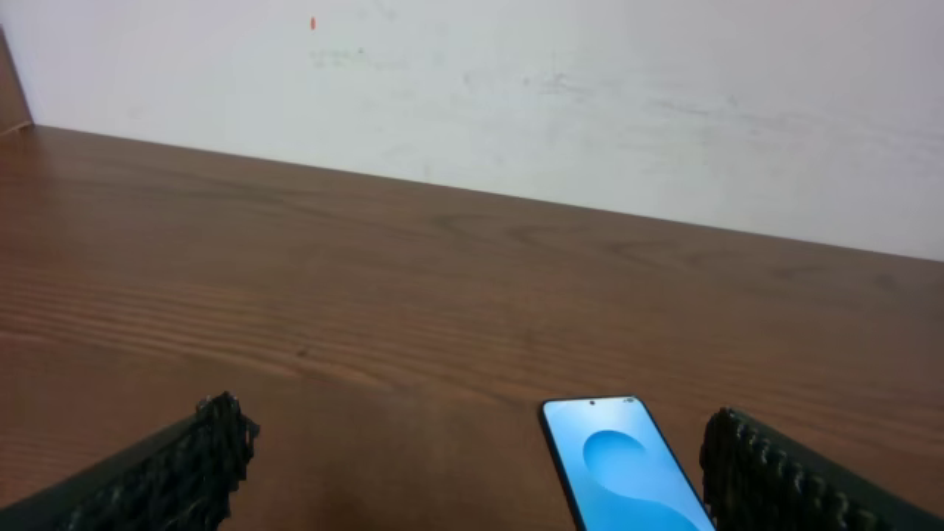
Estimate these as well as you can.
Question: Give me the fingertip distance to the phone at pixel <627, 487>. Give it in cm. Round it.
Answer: 22

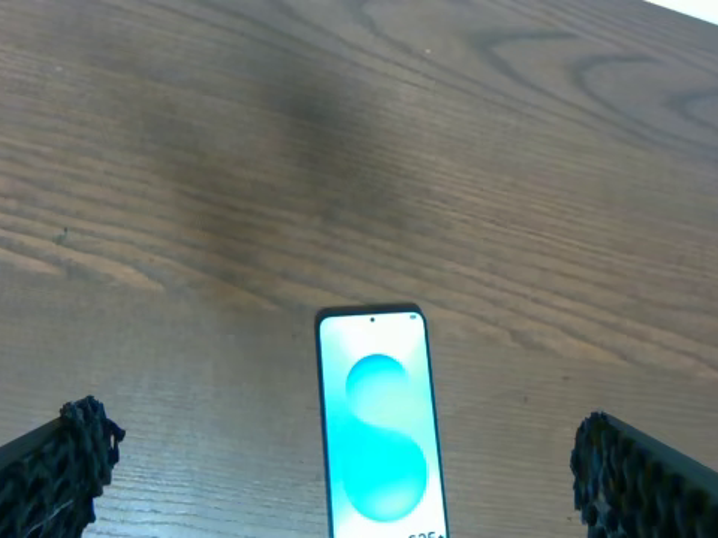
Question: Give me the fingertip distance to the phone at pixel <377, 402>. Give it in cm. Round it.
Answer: 22

